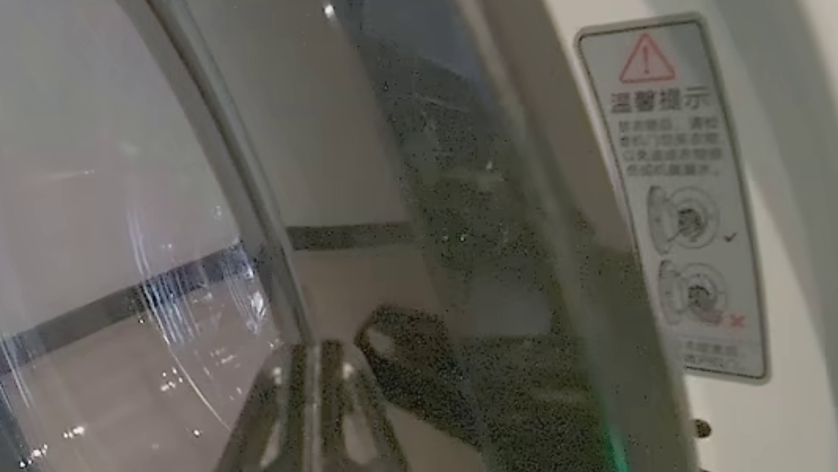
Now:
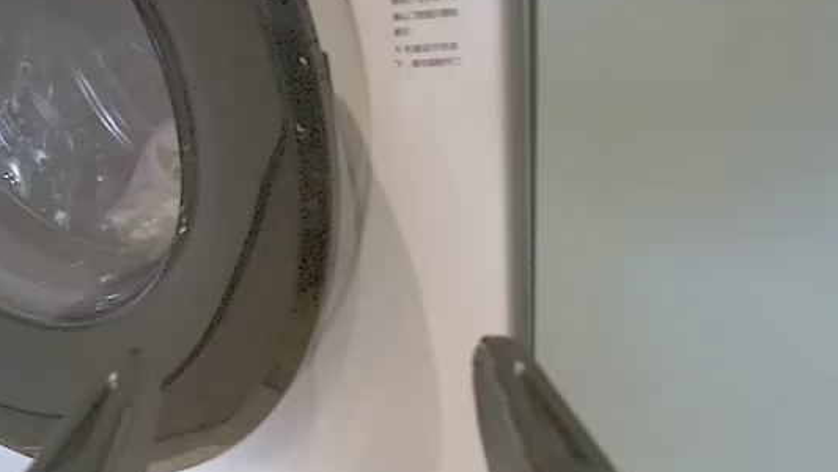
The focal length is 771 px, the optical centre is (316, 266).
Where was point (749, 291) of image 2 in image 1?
out of view
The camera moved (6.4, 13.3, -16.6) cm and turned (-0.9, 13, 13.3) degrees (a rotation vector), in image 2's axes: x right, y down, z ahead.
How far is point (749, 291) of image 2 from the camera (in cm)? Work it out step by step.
In image 1: out of view, so can't triangulate
Estimated depth ≈ 33.8 cm
